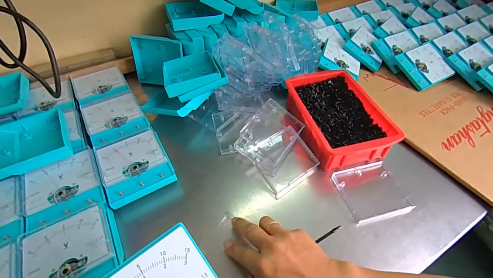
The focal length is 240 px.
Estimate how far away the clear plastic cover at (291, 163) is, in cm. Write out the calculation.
Opposite edges: (262, 177), (306, 144)
Physical span ≈ 9.5 cm
Span in pixels = √((306 - 262)² + (177 - 144)²) = 55 px
Distance from the camera = focal length × physical span / span in pixels = 240 × 9.5 / 55 = 41.5 cm
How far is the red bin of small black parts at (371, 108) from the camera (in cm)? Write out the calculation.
Opposite edges: (312, 72), (372, 161)
Physical span ≈ 19.9 cm
Span in pixels = √((372 - 312)² + (161 - 72)²) = 107 px
Distance from the camera = focal length × physical span / span in pixels = 240 × 19.9 / 107 = 44.6 cm
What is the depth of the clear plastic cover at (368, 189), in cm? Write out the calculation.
Opposite edges: (332, 174), (415, 206)
Physical span ≈ 14.4 cm
Span in pixels = √((415 - 332)² + (206 - 174)²) = 89 px
Distance from the camera = focal length × physical span / span in pixels = 240 × 14.4 / 89 = 38.8 cm
